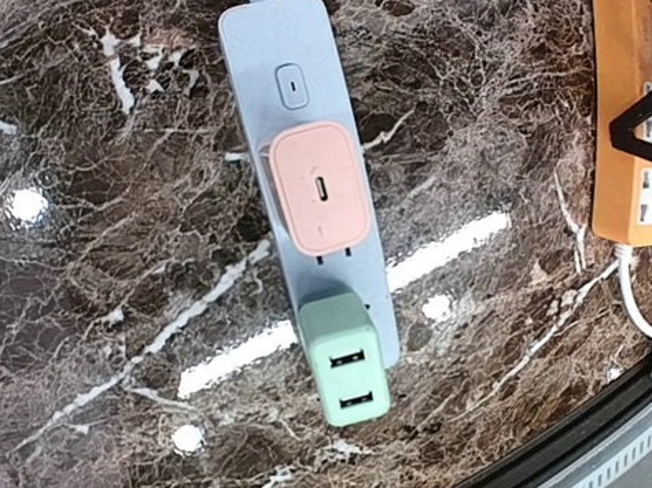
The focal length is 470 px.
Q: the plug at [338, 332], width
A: approx. 1.0 inches
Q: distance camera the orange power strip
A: approx. 7.1 inches
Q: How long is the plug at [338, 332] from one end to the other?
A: approx. 1.9 inches
